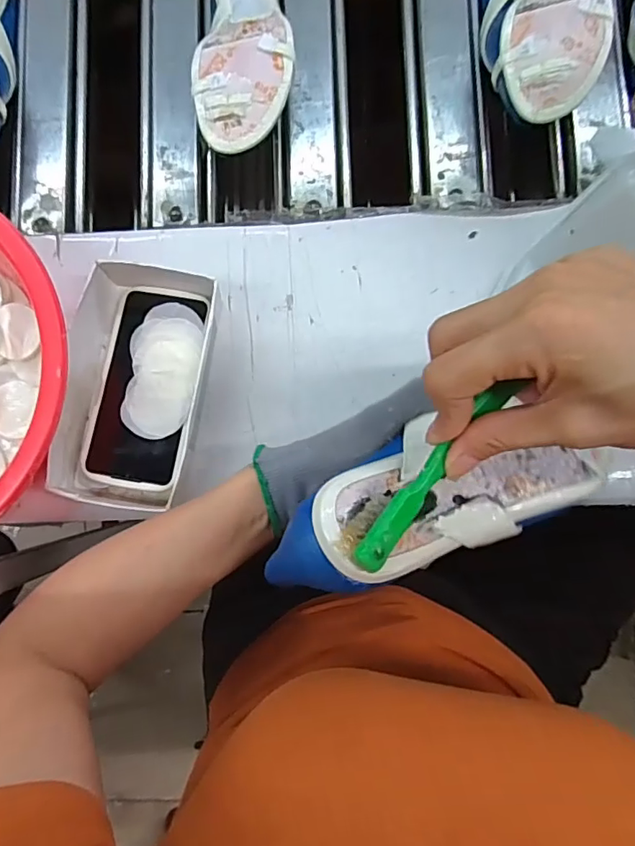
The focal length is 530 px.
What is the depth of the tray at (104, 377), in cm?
43.7
